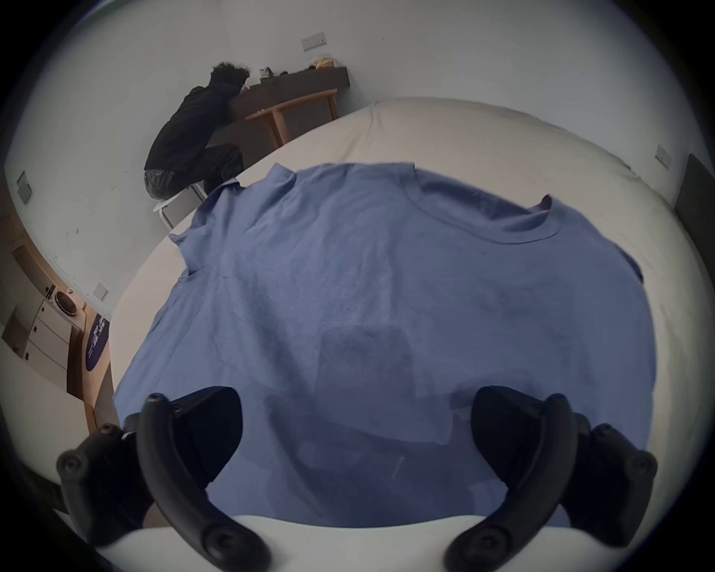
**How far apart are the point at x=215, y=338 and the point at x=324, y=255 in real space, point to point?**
11.7 cm

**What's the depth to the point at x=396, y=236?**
17.7 cm

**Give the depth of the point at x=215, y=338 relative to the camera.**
14.4 cm

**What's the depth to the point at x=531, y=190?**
19.5 cm

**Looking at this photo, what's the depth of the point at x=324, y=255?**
17.7 cm

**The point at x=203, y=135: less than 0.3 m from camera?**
no

